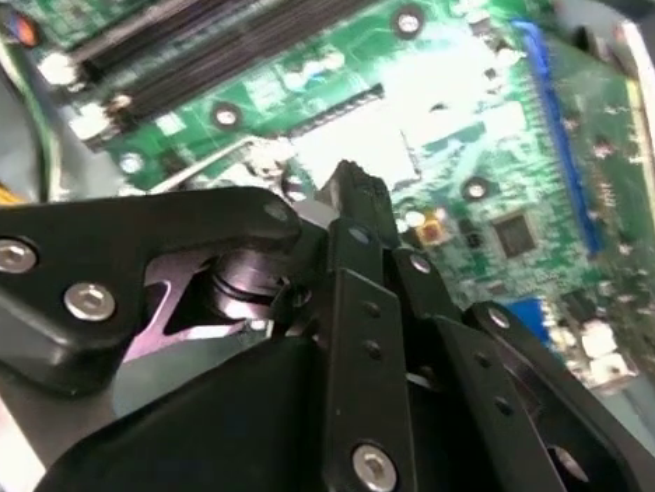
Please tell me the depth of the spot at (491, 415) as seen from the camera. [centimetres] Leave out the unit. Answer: 8.2
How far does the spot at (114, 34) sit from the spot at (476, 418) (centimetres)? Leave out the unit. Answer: 16.5
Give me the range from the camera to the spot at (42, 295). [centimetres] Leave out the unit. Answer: 6.9
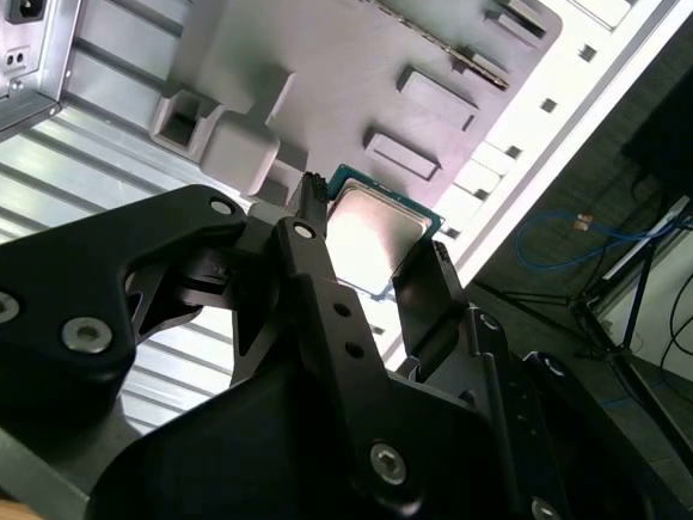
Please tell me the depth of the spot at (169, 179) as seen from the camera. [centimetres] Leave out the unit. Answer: 36.9
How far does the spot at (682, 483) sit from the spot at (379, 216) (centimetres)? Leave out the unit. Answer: 256.4
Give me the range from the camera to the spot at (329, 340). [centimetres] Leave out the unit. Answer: 8.1
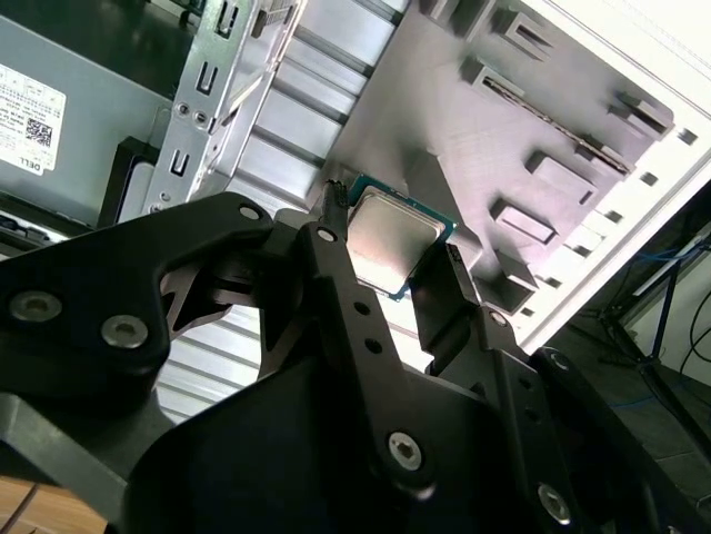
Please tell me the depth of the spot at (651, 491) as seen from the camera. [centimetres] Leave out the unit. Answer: 8.5
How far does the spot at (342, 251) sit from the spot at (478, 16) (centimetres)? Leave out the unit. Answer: 22.7
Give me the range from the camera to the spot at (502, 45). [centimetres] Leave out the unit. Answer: 30.6
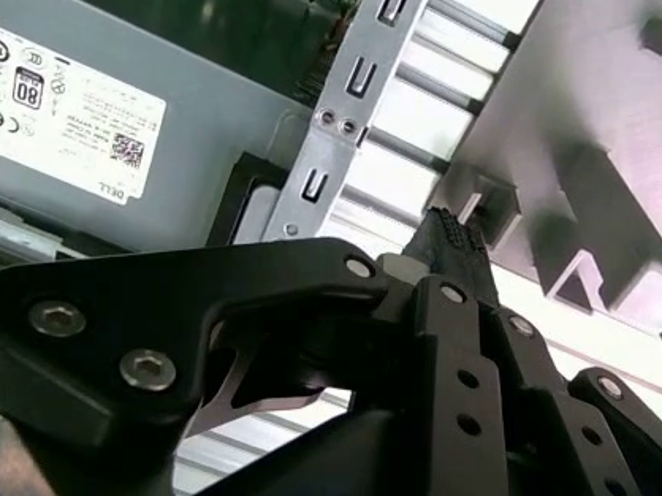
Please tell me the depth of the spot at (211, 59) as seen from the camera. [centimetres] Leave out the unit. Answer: 20.4
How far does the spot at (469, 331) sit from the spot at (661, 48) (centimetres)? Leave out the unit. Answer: 26.8
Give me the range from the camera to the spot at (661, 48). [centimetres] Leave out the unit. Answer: 30.4
